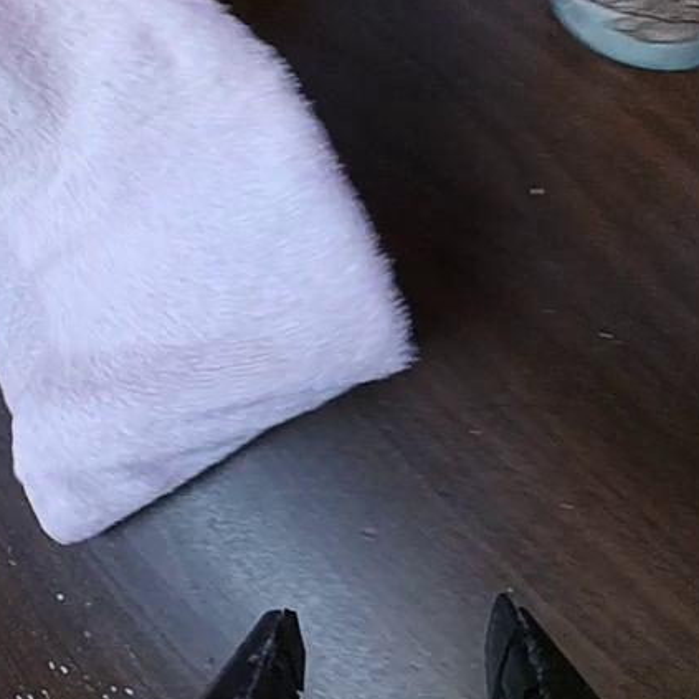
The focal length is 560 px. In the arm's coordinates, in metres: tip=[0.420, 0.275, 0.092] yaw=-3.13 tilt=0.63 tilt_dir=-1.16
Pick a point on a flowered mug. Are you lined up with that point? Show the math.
Flowered mug: pixel (655, 5)
Going straight down, the gripper lands at: (462, 550)
Gap right in the image ≈ 0.071 m
Gap up in the image ≈ 0.148 m
Image right, in the arm's axes = (cos(yaw), sin(yaw)) = (cos(-3.13), sin(-3.13)) = (-1.000, -0.012)
Image up, in the arm's axes = (-sin(yaw), cos(yaw)) = (0.012, -1.000)
Move = gap right × image right + gap up × image up = 0.071 × (-1.000, -0.012) + 0.148 × (0.012, -1.000) = (-0.069, -0.149) m
Goal = tip + move = (0.420, 0.275) + (-0.069, -0.149) = (0.351, 0.126) m
Length of the move = √((-0.069)² + (-0.149)²) = 0.164 m
Lined up (within 0.02 m)? 0.164 ≥ 0.02, so no
